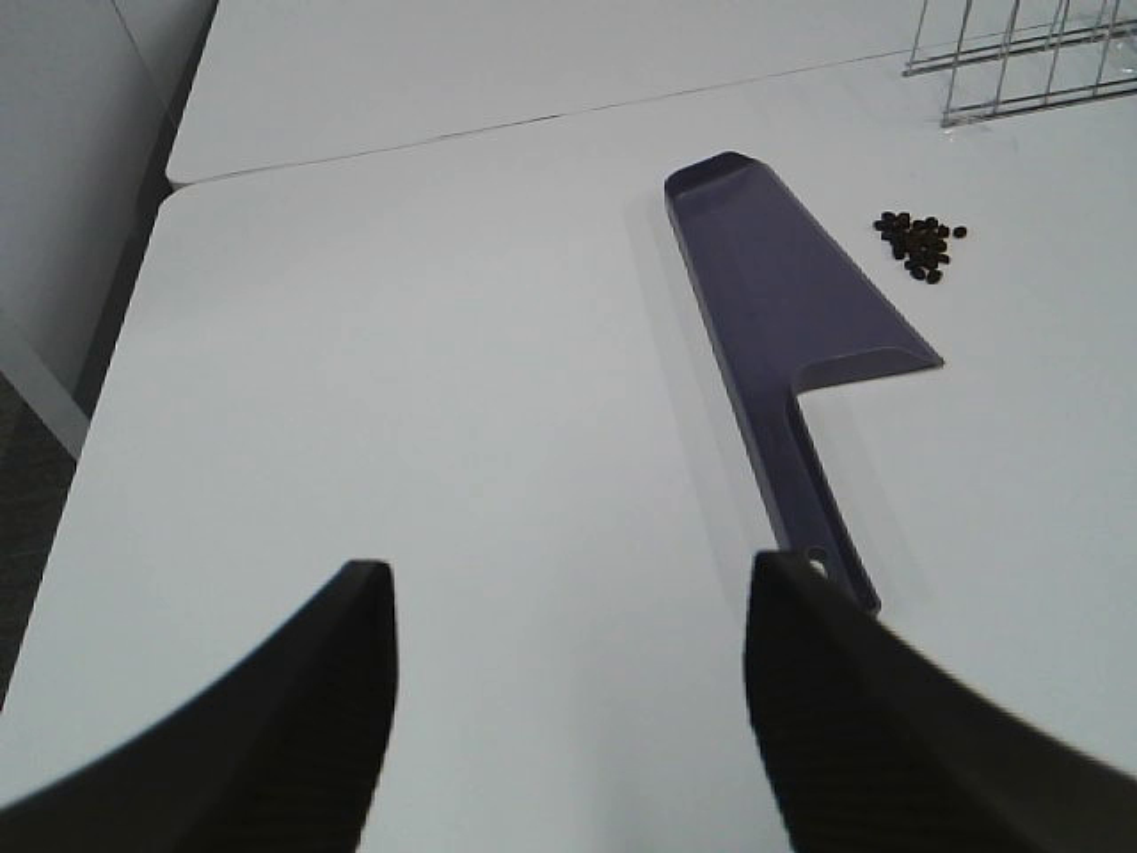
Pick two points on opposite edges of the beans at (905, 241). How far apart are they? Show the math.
True size: about 4.6 cm
Opposite edges: (878, 231), (950, 257)
Size in pixels = sqrt((950 - 878)^2 + (257 - 231)^2) = 77 px
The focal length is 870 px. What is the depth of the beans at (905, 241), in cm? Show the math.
Depth = focal length * true size / size in pixels = 870 * 4.6 / 77 = 52.0 cm
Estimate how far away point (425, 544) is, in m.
0.441
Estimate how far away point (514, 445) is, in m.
0.477
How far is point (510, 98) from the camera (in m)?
0.722
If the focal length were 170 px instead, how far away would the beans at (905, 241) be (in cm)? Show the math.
Depth = focal length * true size / size in pixels = 170 * 4.6 / 77 = 10.2 cm
